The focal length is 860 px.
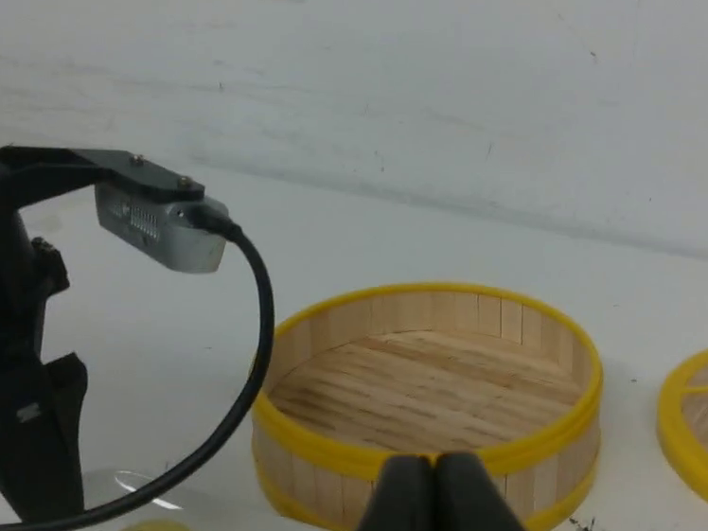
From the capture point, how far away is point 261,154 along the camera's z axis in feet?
3.765

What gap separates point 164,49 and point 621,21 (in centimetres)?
63.1

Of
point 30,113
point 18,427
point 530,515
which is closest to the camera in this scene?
point 18,427

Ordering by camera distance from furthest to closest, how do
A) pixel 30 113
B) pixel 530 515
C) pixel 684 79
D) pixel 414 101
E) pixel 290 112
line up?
pixel 30 113
pixel 290 112
pixel 414 101
pixel 684 79
pixel 530 515

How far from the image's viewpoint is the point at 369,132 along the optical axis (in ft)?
3.389

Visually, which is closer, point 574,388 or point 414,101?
point 574,388

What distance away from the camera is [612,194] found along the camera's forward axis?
87.6 cm

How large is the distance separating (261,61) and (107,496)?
0.690m

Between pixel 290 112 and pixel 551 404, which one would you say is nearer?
pixel 551 404

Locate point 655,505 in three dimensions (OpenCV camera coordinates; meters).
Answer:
(0.177, 0.142, 0.494)

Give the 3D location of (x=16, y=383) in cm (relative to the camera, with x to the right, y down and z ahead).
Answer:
(-12.2, 4.3, 31.9)

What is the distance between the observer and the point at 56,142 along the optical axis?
1392mm

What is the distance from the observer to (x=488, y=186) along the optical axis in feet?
3.149

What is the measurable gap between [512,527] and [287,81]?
3.366 feet

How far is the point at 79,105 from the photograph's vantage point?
4.351 feet

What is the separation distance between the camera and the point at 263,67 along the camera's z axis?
43.07 inches

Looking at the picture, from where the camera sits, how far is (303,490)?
480 mm

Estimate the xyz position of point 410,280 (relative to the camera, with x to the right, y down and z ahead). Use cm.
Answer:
(5.4, 1.5, 82.1)

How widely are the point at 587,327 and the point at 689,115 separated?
9.75 inches

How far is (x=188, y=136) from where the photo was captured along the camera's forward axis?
1216 millimetres

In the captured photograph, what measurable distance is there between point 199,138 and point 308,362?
0.681 meters

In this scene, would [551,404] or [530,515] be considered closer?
[530,515]

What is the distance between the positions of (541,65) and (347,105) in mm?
257
